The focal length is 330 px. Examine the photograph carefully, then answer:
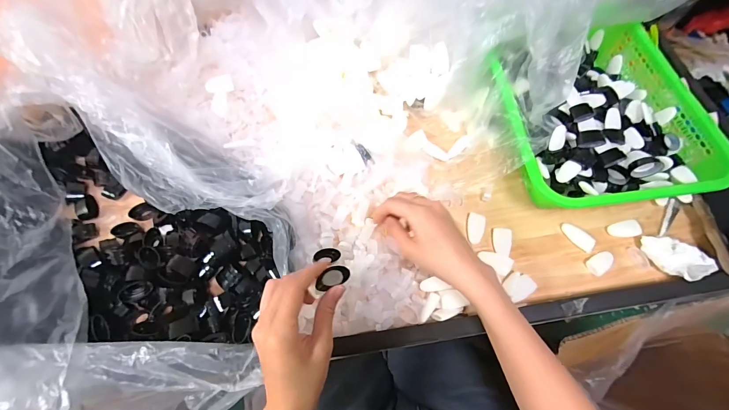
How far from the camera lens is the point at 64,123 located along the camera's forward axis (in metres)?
0.448

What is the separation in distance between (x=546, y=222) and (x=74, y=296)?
597 mm

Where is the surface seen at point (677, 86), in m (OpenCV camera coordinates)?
(0.472, -0.179, 0.500)

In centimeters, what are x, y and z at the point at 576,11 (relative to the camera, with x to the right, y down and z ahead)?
(25.0, -22.9, 39.2)

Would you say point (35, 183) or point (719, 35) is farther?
point (719, 35)

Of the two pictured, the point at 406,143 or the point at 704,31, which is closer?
the point at 406,143

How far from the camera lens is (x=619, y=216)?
19.54 inches

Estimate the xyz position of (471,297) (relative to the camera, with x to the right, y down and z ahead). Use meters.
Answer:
(0.112, 0.097, 0.345)

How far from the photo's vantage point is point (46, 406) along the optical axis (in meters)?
0.301

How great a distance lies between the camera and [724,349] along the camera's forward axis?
0.491 m

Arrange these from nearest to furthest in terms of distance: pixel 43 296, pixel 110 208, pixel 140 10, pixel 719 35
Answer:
pixel 43 296 < pixel 140 10 < pixel 110 208 < pixel 719 35

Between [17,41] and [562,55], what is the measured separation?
1.996 feet

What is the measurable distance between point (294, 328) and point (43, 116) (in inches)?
19.00

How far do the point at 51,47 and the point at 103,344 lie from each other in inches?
12.91

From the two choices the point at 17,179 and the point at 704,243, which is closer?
the point at 17,179

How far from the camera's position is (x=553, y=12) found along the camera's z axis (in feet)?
1.338

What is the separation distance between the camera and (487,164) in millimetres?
466

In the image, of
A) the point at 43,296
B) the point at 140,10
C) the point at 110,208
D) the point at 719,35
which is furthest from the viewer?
the point at 719,35

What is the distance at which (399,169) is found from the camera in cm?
50.6

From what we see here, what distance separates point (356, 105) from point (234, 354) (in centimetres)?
39.4

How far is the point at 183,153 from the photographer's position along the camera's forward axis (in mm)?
420

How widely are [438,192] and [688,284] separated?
1.128ft

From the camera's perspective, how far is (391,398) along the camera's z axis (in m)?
0.465
